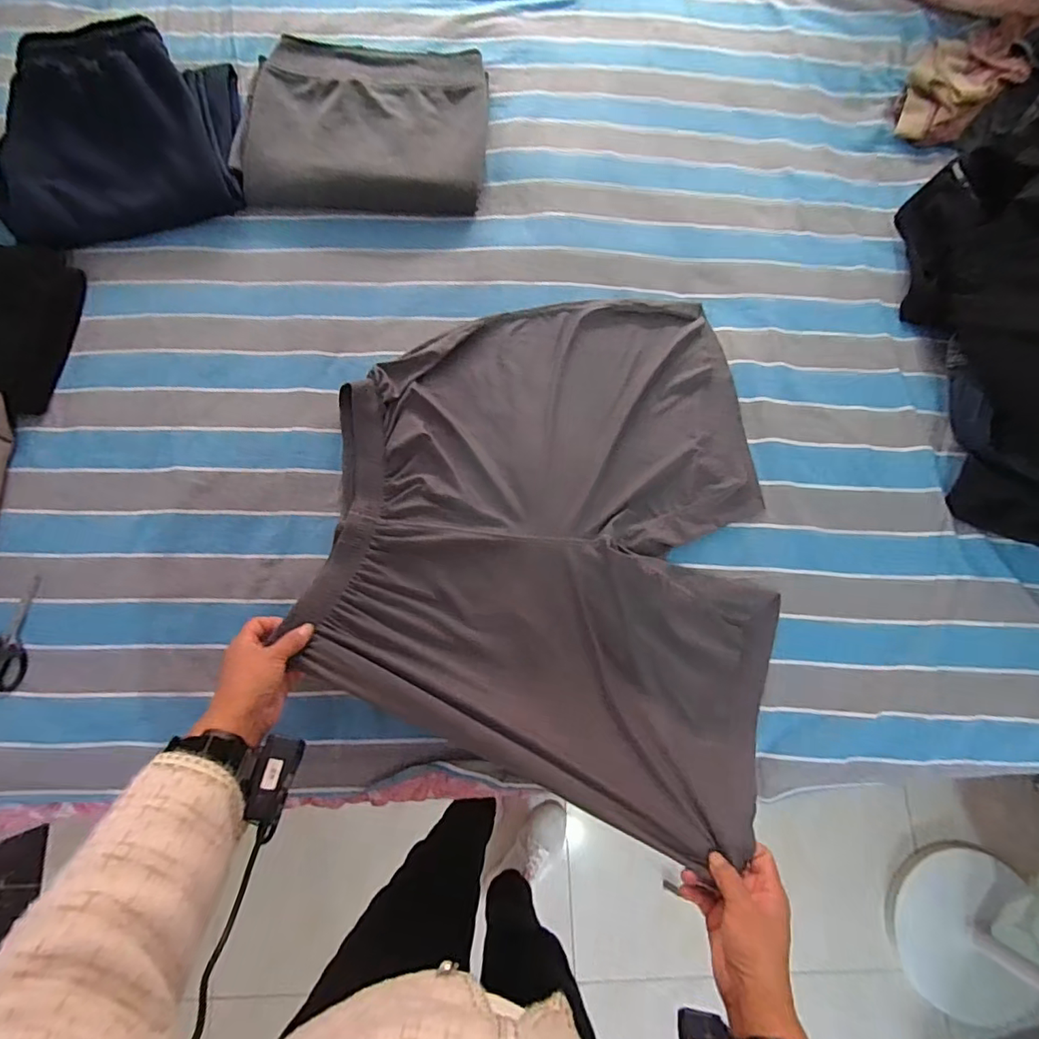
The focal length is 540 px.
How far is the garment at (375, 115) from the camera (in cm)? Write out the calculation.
Edges: (240, 126), (488, 126)
True size ~ 35.2 cm
Size in the image = 488 - 240 = 248 px
Depth = focal length * true size / size in the image = 540 * 35.2 / 248 = 76.6 cm
